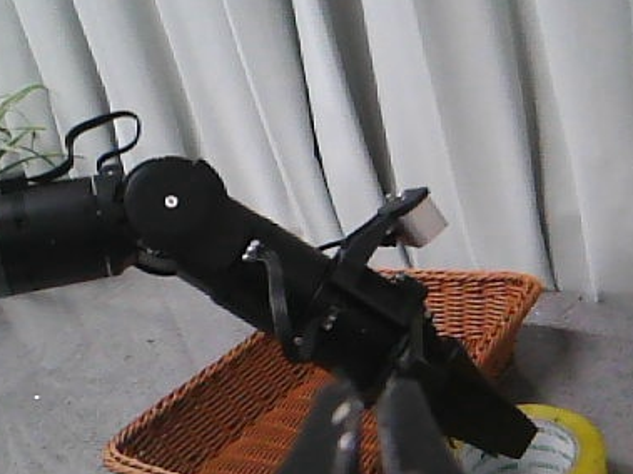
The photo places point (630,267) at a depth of 74.7 centimetres.
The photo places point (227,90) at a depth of 102.6 centimetres.
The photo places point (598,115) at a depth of 69.3 centimetres.
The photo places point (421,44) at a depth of 79.8 centimetres.
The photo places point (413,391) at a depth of 10.5 centimetres.
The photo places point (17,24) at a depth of 130.7 centimetres.
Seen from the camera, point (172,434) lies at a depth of 68.5 centimetres.
